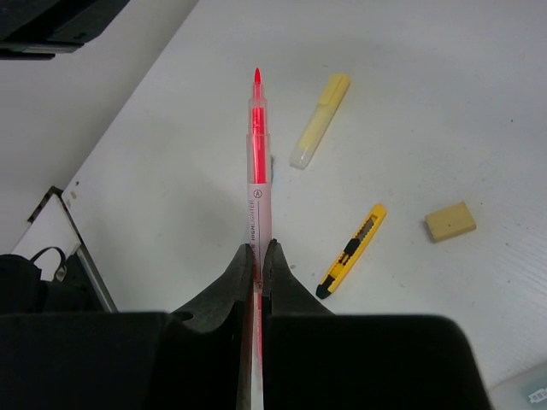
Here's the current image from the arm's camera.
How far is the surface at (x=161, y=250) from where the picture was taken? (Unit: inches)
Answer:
about 18.1 in
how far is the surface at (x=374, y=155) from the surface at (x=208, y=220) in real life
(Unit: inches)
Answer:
about 8.6 in
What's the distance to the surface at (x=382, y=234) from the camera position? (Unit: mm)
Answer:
about 305 mm
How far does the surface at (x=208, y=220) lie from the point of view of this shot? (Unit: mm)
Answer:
about 431 mm
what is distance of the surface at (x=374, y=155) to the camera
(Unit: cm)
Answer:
about 33.7 cm
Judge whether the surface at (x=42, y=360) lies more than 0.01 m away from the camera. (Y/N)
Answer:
Y
